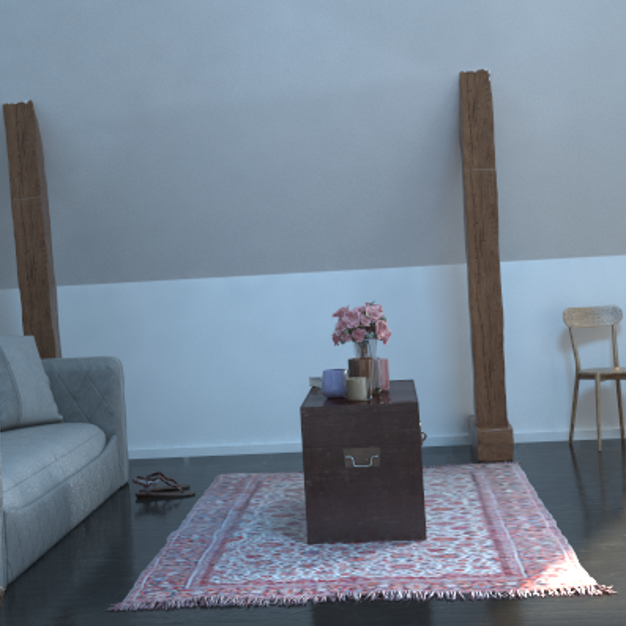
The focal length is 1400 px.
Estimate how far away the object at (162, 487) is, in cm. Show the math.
Edge pixels: (135, 494), (193, 492)
True size ≈ 25.8 cm
Size in pixels = √((193 − 135)² + (494 − 492)²) = 58 px
Depth = focal length × true size ÷ size in pixels = 1400 × 25.8 ÷ 58 = 622.8 cm
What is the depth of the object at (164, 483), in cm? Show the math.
Edge pixels: (140, 488), (189, 486)
True size ≈ 22.8 cm
Size in pixels = √((189 − 140)² + (488 − 486)²) = 49 px
Depth = focal length × true size ÷ size in pixels = 1400 × 22.8 ÷ 49 = 651.4 cm
